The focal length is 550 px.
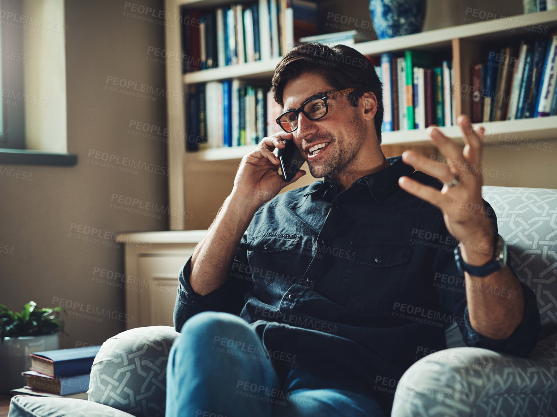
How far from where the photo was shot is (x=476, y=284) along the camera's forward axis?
879 mm

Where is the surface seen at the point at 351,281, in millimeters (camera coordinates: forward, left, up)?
(1168, -154, -156)

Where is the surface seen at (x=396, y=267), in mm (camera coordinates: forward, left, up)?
(1137, -245, -122)

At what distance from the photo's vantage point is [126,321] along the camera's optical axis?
90.8 inches

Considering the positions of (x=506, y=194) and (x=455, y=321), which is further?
(x=506, y=194)

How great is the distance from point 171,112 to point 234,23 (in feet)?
1.55

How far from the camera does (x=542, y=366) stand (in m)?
0.88

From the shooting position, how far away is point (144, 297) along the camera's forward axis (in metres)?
2.22

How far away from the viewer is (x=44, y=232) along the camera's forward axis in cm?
212

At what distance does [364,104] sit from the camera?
4.55ft

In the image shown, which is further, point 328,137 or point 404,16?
point 404,16

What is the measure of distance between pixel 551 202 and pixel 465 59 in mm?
673

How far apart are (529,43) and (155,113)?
155 centimetres

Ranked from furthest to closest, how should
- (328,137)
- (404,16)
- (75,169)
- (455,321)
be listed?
(75,169) > (404,16) > (328,137) > (455,321)

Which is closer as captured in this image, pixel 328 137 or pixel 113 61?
pixel 328 137

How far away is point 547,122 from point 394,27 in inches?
23.3

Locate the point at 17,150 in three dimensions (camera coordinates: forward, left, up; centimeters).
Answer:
(207, 97, 22)

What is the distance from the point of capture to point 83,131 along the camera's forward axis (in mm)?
2229

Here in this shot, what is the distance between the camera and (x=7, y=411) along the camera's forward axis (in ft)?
5.31

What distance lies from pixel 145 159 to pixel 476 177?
189 cm

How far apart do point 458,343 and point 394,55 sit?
3.53ft

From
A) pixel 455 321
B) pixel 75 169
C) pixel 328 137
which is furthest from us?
pixel 75 169

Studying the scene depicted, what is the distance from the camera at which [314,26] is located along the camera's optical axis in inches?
84.9
